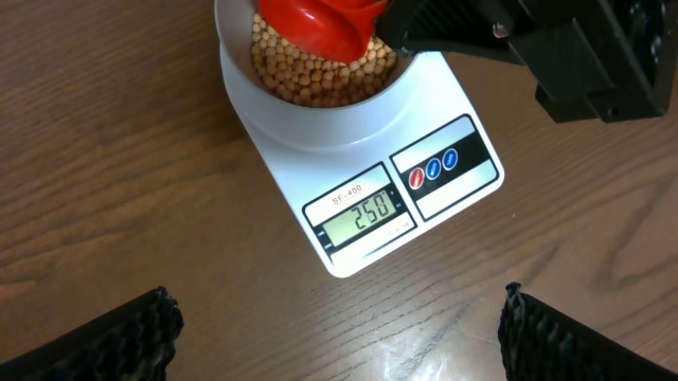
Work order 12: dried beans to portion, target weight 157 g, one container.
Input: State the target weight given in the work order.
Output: The target weight in the work order is 157 g.
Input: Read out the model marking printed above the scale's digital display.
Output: SF-400
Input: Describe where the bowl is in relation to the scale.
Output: The bowl is on top of the scale.
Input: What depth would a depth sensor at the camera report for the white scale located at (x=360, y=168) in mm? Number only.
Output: 247
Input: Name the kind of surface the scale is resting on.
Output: A brown wooden surface
